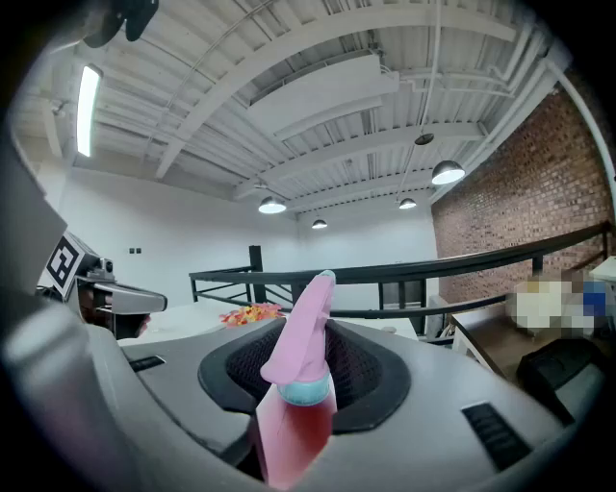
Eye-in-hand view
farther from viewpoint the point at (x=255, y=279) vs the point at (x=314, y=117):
The point at (x=314, y=117)
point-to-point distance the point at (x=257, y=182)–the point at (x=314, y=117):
1.5 metres
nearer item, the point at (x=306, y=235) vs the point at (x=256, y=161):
The point at (x=256, y=161)
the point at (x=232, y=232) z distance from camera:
3.3 metres
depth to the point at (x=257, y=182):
2.4 metres
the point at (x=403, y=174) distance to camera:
3.3 metres
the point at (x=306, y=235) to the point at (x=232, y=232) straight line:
3.0 metres
